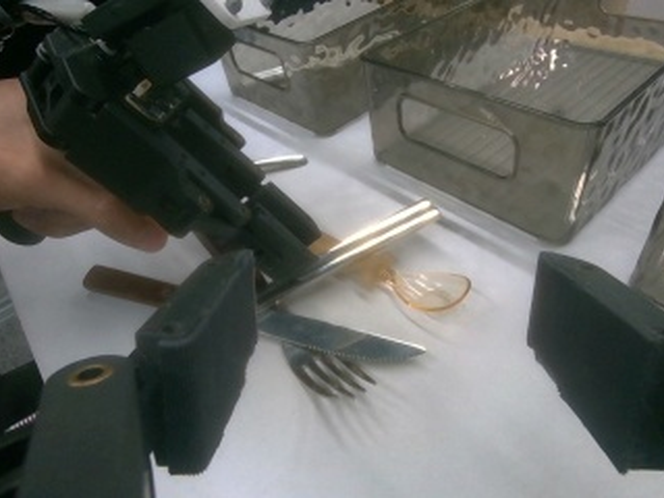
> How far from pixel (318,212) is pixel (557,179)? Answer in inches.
About 5.7 in
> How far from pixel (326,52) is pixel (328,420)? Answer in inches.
About 10.0 in
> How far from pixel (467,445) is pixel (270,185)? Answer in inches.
About 6.1 in
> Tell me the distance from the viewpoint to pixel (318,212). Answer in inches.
About 11.8 in
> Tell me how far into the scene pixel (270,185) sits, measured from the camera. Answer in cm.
About 23.9 cm
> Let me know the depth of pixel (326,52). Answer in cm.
About 32.8 cm
